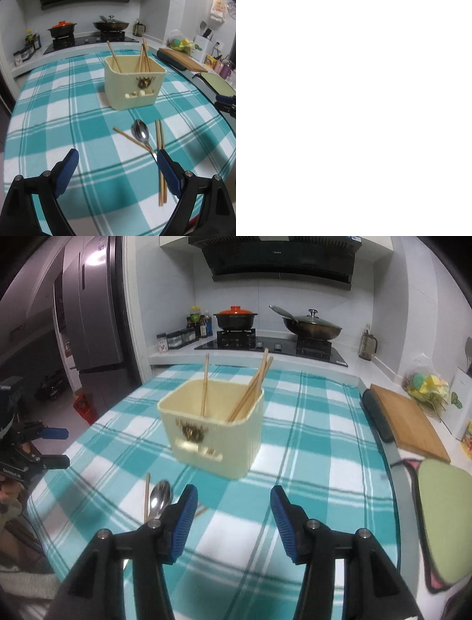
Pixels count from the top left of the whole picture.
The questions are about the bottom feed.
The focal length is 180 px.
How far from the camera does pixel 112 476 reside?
0.33 metres

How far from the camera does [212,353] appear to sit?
757 mm

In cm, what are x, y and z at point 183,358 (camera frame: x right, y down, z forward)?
(-23.7, -39.4, 78.6)

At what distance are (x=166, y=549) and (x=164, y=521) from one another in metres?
0.02

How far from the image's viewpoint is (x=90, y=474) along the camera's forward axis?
32.5 cm

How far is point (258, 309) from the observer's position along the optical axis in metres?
0.98

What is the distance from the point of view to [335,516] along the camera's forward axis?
0.24m

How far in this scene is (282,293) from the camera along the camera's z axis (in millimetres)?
852

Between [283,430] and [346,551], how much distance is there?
36.5 centimetres

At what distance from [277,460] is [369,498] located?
202 millimetres

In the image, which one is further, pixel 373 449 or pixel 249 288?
pixel 249 288

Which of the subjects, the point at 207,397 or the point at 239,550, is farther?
the point at 207,397

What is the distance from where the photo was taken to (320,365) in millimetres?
629

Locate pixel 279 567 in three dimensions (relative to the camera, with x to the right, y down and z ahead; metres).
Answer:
(0.064, 0.174, 0.197)

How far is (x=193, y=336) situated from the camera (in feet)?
3.33

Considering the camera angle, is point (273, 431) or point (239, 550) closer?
point (239, 550)

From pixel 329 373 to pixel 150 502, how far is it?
712 millimetres
